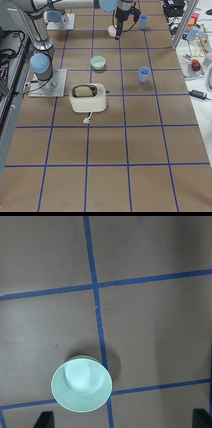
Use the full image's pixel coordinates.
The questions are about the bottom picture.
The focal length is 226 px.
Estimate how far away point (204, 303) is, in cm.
45.3
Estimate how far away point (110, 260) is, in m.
0.418
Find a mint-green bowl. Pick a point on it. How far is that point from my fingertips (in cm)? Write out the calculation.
Where the fingertips would meet: at (122, 416), depth ≈ 16.0 cm
Mint-green bowl: at (81, 384), depth ≈ 48.9 cm
Forward = object depth - fingertip depth = 48.9 - 16.0 = 32.9 cm
Right of the fingertips ≈ -6.7 cm
Down from the fingertips ≈ 5.4 cm
Straight-line distance = √(forward² + right² + down²) = √(32.9² + (-6.7)² + 5.4²) = 34.0 cm
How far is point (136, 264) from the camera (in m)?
0.423
